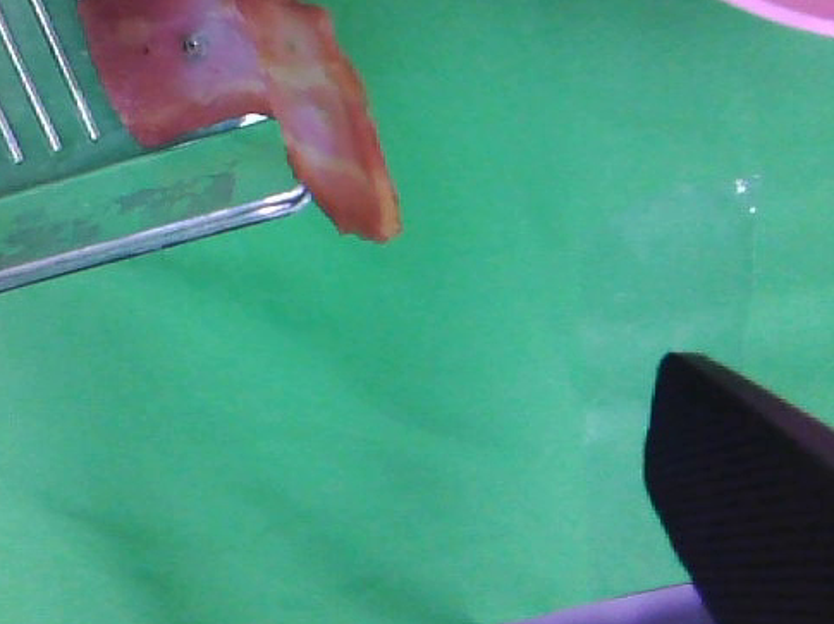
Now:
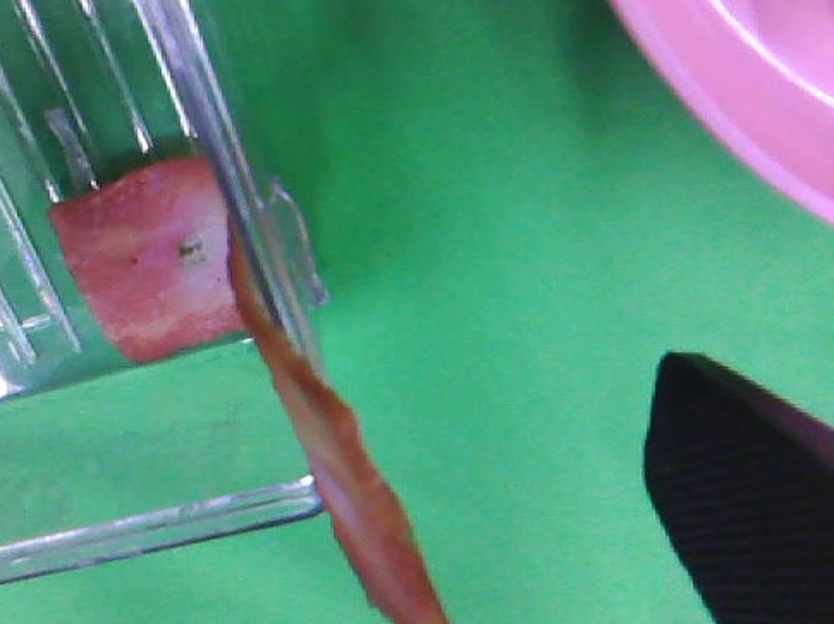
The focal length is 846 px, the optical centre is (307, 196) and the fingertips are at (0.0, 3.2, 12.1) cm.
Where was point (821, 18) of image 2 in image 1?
out of view
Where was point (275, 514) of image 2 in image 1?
[268, 217]
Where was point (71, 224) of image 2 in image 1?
[95, 14]
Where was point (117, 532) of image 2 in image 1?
[141, 239]
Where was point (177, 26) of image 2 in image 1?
out of view
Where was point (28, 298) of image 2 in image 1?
[55, 91]
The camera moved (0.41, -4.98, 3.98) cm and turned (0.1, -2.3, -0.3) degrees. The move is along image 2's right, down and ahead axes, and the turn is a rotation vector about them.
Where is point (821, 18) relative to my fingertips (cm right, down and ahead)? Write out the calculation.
Match in image 1: out of view, so can't triangulate
Depth ≈ 15.0 cm
Right of the camera = (x - centre x) × depth / focal length = (821 - 307) × 15.0 / 846 = 9.1 cm
Down from the camera = (y - centre y) × depth / focal length = (18 - 196) × 15.0 / 846 = -3.2 cm
Offset = (right, down, depth) - fingertips = (9.1, -3.2, 15.0) - (0.0, 3.2, 12.1) = (9.1, -6.4, 2.9) cm
Between the fingers? no
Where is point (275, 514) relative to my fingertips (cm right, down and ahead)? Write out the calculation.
Match in image 1: (268, 217)
Lens distortion: small
Without the rotation = (268, 217) rotated by (-0.1, 2.3, 0.3) degrees = (302, 218)
Parallax in y = 218 - 514 = -296 px
Pixels from centre = 218 - 196 = 22 px
Depth = (focal length × move down - pixels from centre × move ahead) / parallax = (846 × (-4.98) - 22 × 3.98) / (-296) = (-4213.08 - 87.56) / (-296) = -4300.64 / (-296) = 14.5 cm
Right of the camera = (x - centre x) × depth / focal length = (275 - 307) × 14.5 / 846 = -0.5 cm
Down from the camera = (y - centre y) × depth / focal length = (514 - 196) × 14.5 / 846 = 5.5 cm
Offset = (right, down, depth) - fingertips = (-0.5, 5.5, 14.5) - (0.0, 3.2, 12.1) = (-0.5, 2.3, 2.4) cm
Between the fingers? no
